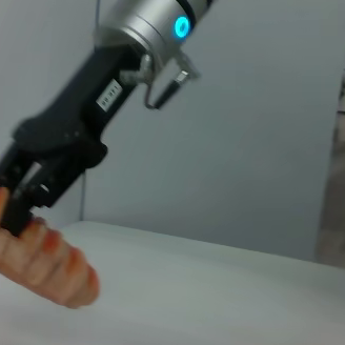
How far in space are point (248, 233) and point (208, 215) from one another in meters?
0.066

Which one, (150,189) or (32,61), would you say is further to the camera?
(150,189)

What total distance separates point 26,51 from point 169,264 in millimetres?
318

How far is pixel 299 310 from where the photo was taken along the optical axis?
2.239 feet

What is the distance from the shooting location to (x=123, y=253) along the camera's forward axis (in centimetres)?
82.1

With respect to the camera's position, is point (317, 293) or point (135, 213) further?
point (135, 213)

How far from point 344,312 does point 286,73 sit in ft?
1.291

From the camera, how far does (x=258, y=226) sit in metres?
0.988

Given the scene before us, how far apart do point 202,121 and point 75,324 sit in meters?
0.454

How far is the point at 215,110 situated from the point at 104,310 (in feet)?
1.393

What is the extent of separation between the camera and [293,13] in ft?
3.093

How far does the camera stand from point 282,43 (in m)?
0.948

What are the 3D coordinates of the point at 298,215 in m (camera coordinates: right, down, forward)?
(0.186, 0.065, 0.980)

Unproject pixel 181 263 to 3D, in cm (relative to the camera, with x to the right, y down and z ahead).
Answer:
(1.1, 11.3, 80.1)

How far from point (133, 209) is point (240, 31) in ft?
1.020

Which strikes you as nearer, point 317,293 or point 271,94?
point 317,293

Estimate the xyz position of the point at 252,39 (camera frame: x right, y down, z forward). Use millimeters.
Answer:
(116, -194, 950)

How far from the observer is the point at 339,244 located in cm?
279.0

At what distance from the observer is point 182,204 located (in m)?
0.988

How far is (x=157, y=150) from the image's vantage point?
976 mm

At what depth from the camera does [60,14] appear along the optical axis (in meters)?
0.847
